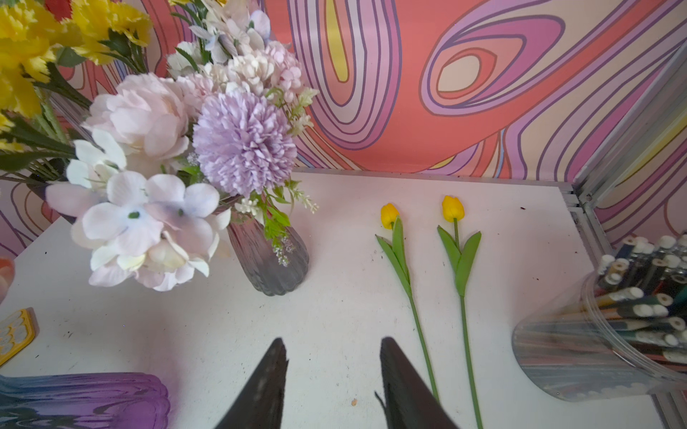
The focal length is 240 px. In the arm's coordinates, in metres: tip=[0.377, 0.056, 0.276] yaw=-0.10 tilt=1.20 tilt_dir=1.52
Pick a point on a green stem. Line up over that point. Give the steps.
Green stem: pixel (468, 359)
Going straight down, the gripper lands at: (356, 414)
Gap right in the picture ≈ 0.147 m
Gap up in the picture ≈ 0.052 m
Picture right, in the arm's axes = (cos(yaw), sin(yaw)) = (cos(-0.10), sin(-0.10)) = (0.995, -0.100)
Picture up, in the arm's axes = (-sin(yaw), cos(yaw)) = (0.100, 0.995)
Move = gap right * picture right + gap up * picture up = 0.147 * (0.995, -0.100) + 0.052 * (0.100, 0.995) = (0.151, 0.037) m
Target = tip + move = (0.377, 0.056) + (0.151, 0.037) = (0.528, 0.093) m
Length of the move = sqrt(0.151^2 + 0.037^2) = 0.155 m
Already lined up (within 0.02 m)? 0.155 >= 0.02, so no
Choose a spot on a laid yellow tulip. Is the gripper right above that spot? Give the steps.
Laid yellow tulip: pixel (390, 213)
Going straight down, the gripper lands at: (356, 414)
Gap right in the picture ≈ 0.077 m
Gap up in the picture ≈ 0.270 m
Picture right, in the arm's axes = (cos(yaw), sin(yaw)) = (cos(-0.10), sin(-0.10)) = (0.995, -0.100)
Picture up, in the arm's axes = (-sin(yaw), cos(yaw)) = (0.100, 0.995)
Move = gap right * picture right + gap up * picture up = 0.077 * (0.995, -0.100) + 0.270 * (0.100, 0.995) = (0.104, 0.261) m
Target = tip + move = (0.377, 0.056) + (0.104, 0.261) = (0.481, 0.317) m
Length of the move = sqrt(0.104^2 + 0.261^2) = 0.281 m
Lined up (within 0.02 m)? 0.281 >= 0.02, so no
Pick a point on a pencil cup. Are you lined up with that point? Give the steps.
Pencil cup: pixel (573, 355)
Going straight down, the gripper lands at: (356, 414)
Gap right in the picture ≈ 0.206 m
Gap up in the picture ≈ 0.035 m
Picture right, in the arm's axes = (cos(yaw), sin(yaw)) = (cos(-0.10), sin(-0.10)) = (0.995, -0.100)
Picture up, in the arm's axes = (-sin(yaw), cos(yaw)) = (0.100, 0.995)
Move = gap right * picture right + gap up * picture up = 0.206 * (0.995, -0.100) + 0.035 * (0.100, 0.995) = (0.208, 0.014) m
Target = tip + move = (0.377, 0.056) + (0.208, 0.014) = (0.585, 0.070) m
Length of the move = sqrt(0.208^2 + 0.014^2) = 0.208 m
Lined up (within 0.02 m)? 0.208 >= 0.02, so no
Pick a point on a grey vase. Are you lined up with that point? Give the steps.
Grey vase: pixel (275, 279)
Going straight down, the gripper lands at: (356, 414)
Gap right in the picture ≈ -0.110 m
Gap up in the picture ≈ 0.145 m
Picture right, in the arm's axes = (cos(yaw), sin(yaw)) = (cos(-0.10), sin(-0.10)) = (0.995, -0.100)
Picture up, in the arm's axes = (-sin(yaw), cos(yaw)) = (0.100, 0.995)
Move = gap right * picture right + gap up * picture up = -0.110 * (0.995, -0.100) + 0.145 * (0.100, 0.995) = (-0.095, 0.155) m
Target = tip + move = (0.377, 0.056) + (-0.095, 0.155) = (0.282, 0.211) m
Length of the move = sqrt((-0.095)^2 + 0.155^2) = 0.182 m
Lined up (within 0.02 m)? 0.182 >= 0.02, so no
